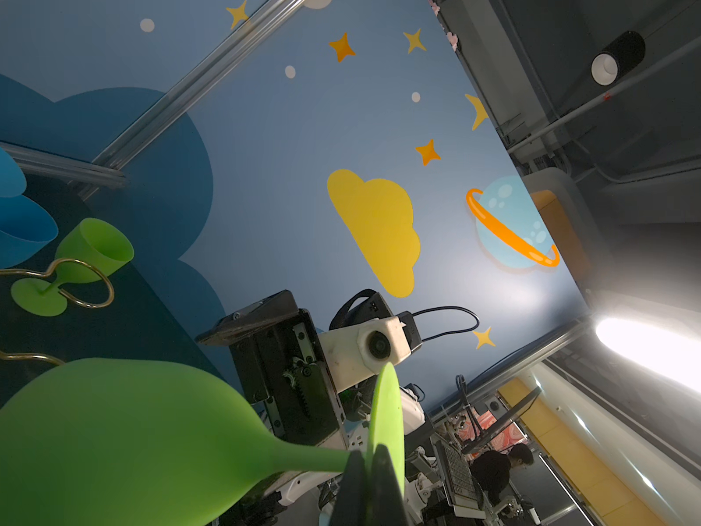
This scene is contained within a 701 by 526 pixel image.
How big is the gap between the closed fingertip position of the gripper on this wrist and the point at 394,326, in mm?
133

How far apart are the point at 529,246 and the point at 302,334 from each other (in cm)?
75.7

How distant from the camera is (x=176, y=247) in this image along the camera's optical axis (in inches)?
32.60

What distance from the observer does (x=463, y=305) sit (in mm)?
802

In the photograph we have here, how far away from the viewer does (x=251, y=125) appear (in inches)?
30.91

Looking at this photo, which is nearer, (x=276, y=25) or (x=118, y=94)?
(x=118, y=94)

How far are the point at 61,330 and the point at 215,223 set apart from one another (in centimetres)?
37.6

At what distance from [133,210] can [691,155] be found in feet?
11.94

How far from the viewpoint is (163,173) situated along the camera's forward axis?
2.656ft

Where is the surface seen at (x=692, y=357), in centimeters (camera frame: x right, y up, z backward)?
(60.5, -15.3, -47.5)

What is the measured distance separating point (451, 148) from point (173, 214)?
0.74m

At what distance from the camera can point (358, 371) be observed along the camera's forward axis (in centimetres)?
23.5

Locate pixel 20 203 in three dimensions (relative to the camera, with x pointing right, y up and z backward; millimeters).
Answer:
(-451, 75, -444)

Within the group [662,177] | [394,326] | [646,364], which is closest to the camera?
[394,326]

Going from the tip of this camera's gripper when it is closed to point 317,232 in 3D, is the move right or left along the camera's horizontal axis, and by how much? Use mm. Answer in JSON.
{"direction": "left", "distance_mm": 89}

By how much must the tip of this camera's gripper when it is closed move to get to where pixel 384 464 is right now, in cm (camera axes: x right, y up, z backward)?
(0.5, 0.7, 1.0)

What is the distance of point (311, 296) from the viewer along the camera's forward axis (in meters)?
0.82

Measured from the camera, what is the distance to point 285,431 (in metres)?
0.22

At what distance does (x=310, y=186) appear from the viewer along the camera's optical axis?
0.79m

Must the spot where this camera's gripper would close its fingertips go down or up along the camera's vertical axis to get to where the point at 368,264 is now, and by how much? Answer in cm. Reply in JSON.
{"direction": "up", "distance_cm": 4.8}

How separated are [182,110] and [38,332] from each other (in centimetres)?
53.9

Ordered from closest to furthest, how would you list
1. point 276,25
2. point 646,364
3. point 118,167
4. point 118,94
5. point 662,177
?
point 646,364 → point 118,94 → point 276,25 → point 118,167 → point 662,177

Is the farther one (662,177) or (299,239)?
(662,177)

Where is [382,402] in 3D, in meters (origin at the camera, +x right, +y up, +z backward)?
(0.013, -0.051, -0.110)

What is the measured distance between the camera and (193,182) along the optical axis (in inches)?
31.82

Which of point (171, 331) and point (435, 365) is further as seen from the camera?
point (435, 365)

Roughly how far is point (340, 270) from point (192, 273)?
0.41 meters
